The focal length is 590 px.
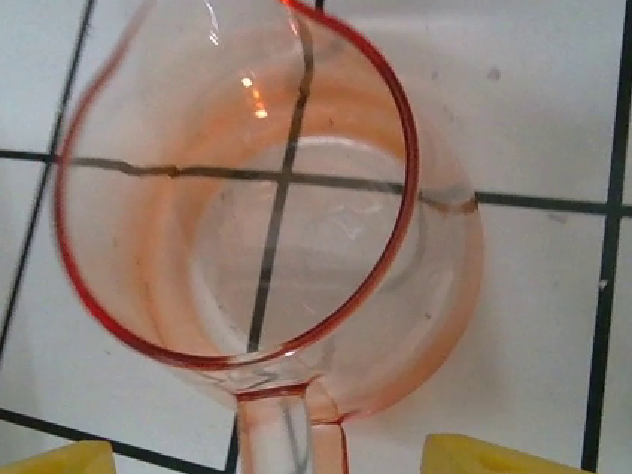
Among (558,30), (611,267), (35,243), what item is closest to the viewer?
(611,267)

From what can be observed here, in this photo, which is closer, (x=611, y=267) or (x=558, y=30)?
(x=611, y=267)

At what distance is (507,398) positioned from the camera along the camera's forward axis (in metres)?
0.172

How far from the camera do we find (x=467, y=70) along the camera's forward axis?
19.9 centimetres

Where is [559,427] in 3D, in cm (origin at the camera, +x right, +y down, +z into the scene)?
(6.7, 5.3, 16.8)

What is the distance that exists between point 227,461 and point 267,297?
0.177 ft

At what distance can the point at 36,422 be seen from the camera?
0.201m

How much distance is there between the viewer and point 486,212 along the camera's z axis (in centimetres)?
18.6

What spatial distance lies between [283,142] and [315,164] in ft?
0.047

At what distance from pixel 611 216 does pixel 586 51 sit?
0.175 ft

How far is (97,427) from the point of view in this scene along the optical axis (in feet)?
0.641

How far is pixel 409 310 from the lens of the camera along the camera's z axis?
0.184 m

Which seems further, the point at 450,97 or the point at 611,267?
the point at 450,97

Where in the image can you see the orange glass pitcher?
[254,231]

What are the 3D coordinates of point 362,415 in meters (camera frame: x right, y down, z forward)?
(0.014, 0.054, 0.179)

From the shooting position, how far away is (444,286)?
183mm

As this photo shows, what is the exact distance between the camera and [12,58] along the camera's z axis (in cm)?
24.3
